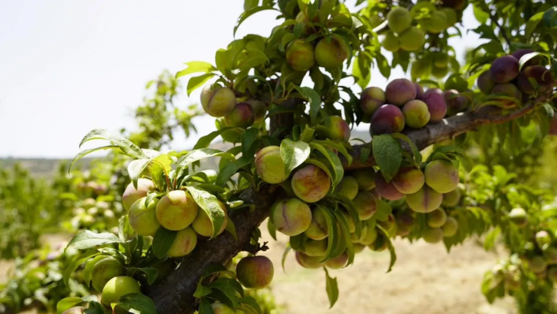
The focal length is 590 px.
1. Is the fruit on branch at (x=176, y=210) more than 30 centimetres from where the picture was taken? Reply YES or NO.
YES
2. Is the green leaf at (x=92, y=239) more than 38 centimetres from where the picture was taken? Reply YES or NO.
YES
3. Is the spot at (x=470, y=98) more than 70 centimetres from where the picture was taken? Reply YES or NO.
YES
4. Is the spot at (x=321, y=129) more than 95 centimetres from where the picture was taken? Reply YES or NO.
NO
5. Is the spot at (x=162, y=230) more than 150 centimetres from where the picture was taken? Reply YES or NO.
NO
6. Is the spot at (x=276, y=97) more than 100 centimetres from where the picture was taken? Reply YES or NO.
NO
